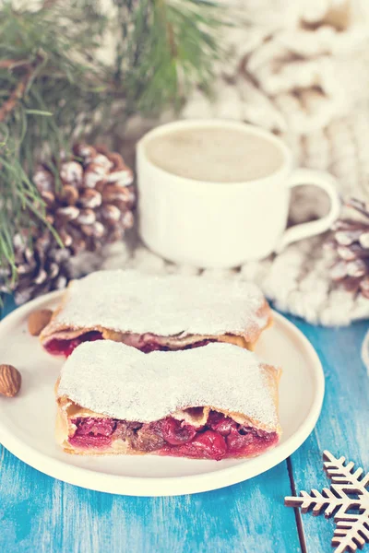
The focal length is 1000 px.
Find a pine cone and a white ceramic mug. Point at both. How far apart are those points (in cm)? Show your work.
Pine cone: pixel (88, 197), depth ≈ 55.9 cm
White ceramic mug: pixel (223, 206), depth ≈ 56.3 cm
Difference across the image ≈ 7.6 cm
Depth difference = 56.3 - 55.9 = 0.4 cm
Total distance = √(difference across the image² + depth difference²) = √(7.6² + 0.4²) = 7.6 cm
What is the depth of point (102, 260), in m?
0.605
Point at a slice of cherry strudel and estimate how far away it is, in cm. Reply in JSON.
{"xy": [157, 312], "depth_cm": 51.1}
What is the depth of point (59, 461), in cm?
44.9
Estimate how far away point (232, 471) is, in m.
0.444
